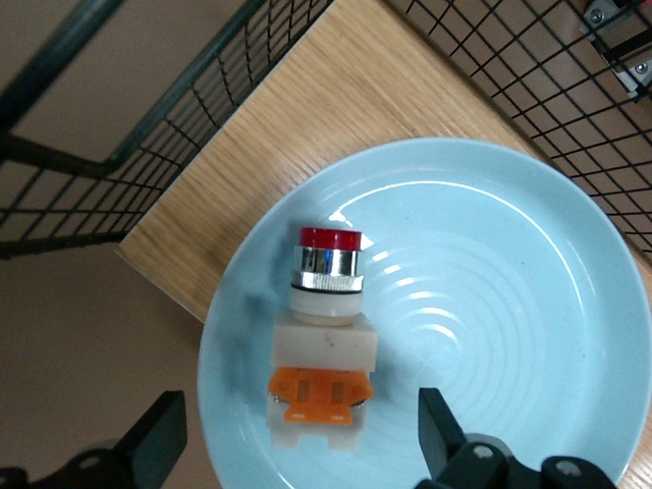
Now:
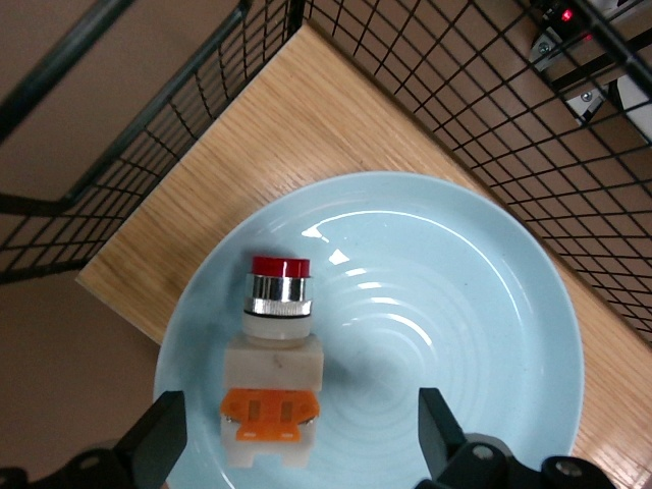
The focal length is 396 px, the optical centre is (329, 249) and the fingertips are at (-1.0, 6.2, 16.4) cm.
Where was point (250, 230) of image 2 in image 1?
[296, 201]
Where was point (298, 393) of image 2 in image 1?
[349, 373]
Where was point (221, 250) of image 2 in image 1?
[267, 221]
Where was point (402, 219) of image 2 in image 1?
[457, 191]
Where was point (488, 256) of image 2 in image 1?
[549, 232]
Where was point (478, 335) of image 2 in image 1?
[534, 318]
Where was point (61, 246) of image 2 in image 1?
[103, 214]
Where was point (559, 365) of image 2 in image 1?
[625, 351]
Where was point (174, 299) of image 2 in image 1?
[216, 273]
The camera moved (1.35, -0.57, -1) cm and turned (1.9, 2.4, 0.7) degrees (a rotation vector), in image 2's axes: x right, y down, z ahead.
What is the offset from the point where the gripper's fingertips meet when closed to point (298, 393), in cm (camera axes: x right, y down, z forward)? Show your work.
Match in image 1: (349, 373)
Lens distortion: small
Without the rotation = (349, 373) rotated by (-1.9, -2.4, -0.7) degrees = (334, 387)
Shift in x = 334 - 298 = 36 px
Pixels from centre = 334 - 329 = 5 px
Depth = (focal length × move right - pixels from centre × move ahead) / shift = (396 × 1.35 - 5 × (-1)) / 36 = (534.6 - (-5)) / 36 = 539.6 / 36 = 15.0 cm
Right of the camera = (x - centre x) × depth / focal length = (298 - 329) × 15.0 / 396 = -1.2 cm
Down from the camera = (y - centre y) × depth / focal length = (393 - 249) × 15.0 / 396 = 5.5 cm
From the fingertips = (right, down, depth) - fingertips = (-1.2, 5.5, 15.0) - (-1.0, 6.2, 16.4) = (-0.2, -0.7, -1.4) cm
Between the fingers? yes
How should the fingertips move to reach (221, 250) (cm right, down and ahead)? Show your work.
Match in image 1: (267, 221)
Lens distortion: small
Without the rotation = (267, 221) rotated by (-1.9, -2.4, -0.7) degrees = (250, 235)
Shift in x = 250 - 221 = 29 px
Pixels from centre = 250 - 329 = -79 px
Depth = (focal length × move right - pixels from centre × move ahead) / shift = (396 × 1.35 - (-79) × (-1)) / 29 = (534.6 - 79) / 29 = 455.6 / 29 = 15.7 cm
Right of the camera = (x - centre x) × depth / focal length = (221 - 329) × 15.7 / 396 = -4.3 cm
Down from the camera = (y - centre y) × depth / focal length = (250 - 249) × 15.7 / 396 = 0.0 cm
From the fingertips = (right, down, depth) - fingertips = (-4.3, 0.0, 15.7) - (-1.0, 6.2, 16.4) = (-3.3, -6.2, -0.7) cm
Between the fingers? no
